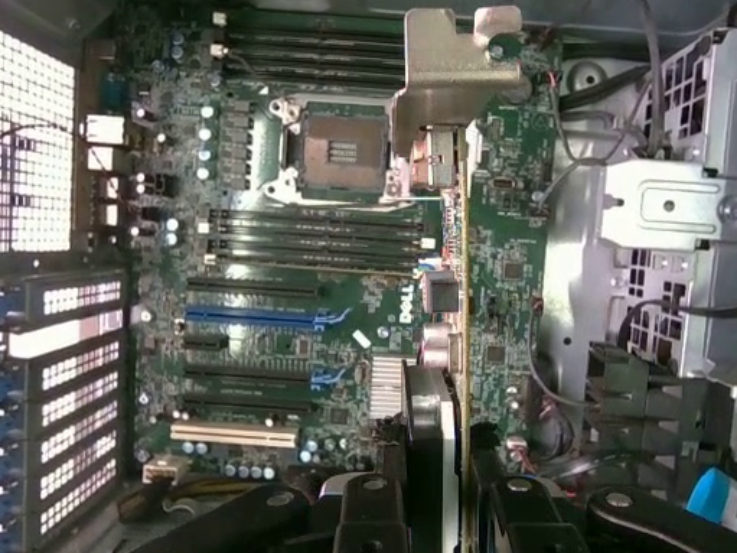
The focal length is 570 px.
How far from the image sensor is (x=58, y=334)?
325 millimetres

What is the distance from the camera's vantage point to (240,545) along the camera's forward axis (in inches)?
3.53

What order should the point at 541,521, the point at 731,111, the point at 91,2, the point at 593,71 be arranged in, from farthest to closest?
1. the point at 593,71
2. the point at 91,2
3. the point at 731,111
4. the point at 541,521

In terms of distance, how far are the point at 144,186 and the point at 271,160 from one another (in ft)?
0.282

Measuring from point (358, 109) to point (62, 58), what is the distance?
0.180 meters

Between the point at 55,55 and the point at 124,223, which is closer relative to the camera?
the point at 55,55

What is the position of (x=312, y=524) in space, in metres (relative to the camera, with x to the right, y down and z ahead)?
(-0.010, 0.045, 0.104)

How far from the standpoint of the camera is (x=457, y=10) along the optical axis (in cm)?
35.9

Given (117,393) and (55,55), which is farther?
(117,393)

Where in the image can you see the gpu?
(429, 428)

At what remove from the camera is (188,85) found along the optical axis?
0.391 meters

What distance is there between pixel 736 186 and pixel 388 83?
0.221m

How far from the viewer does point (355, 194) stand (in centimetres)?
38.8

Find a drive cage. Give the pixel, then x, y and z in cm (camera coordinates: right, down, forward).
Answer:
(723, 210), at (19.6, -3.7, 29.9)

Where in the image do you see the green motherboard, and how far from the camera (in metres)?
(505,251), 0.386 metres

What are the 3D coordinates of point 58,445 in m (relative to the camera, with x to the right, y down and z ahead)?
(-0.176, 0.096, 0.331)

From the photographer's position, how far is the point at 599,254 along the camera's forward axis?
15.64 inches

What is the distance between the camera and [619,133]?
15.26 inches

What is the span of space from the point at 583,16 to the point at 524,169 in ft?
0.334

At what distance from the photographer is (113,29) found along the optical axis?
0.382m
